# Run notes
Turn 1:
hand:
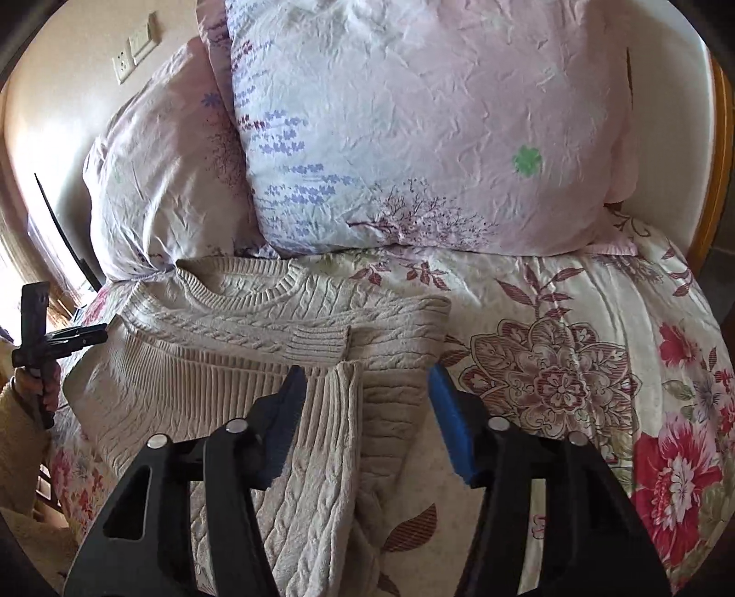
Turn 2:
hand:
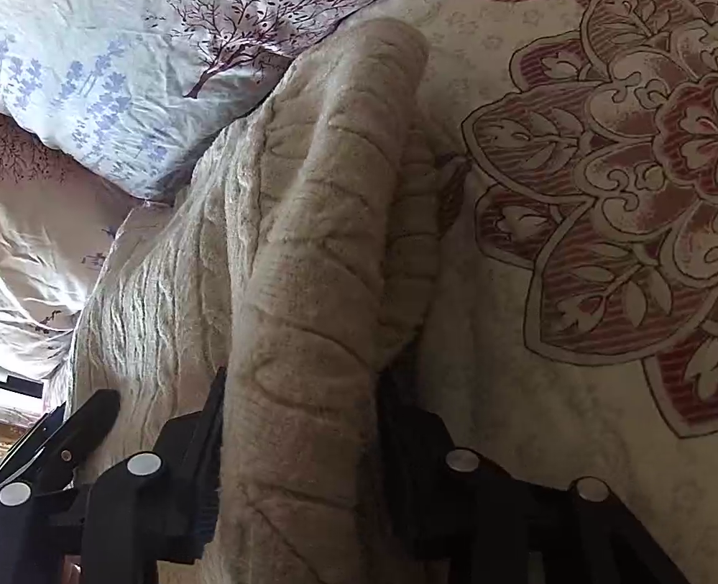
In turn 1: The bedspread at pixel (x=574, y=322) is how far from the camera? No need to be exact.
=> 188 mm
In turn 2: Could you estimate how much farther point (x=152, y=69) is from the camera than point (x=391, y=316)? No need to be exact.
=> 63 mm
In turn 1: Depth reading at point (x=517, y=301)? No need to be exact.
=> 219 mm
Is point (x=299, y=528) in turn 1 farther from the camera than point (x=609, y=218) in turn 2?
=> yes
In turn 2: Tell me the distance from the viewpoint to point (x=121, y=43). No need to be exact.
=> 162 mm
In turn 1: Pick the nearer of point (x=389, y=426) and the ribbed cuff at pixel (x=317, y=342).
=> point (x=389, y=426)
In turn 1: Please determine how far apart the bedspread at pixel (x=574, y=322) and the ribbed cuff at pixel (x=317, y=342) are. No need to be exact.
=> 211 mm
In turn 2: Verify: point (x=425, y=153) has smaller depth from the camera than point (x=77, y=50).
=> yes
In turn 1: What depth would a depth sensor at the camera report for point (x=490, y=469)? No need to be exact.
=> 61 mm
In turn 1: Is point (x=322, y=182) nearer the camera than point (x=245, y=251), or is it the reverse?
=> point (x=322, y=182)
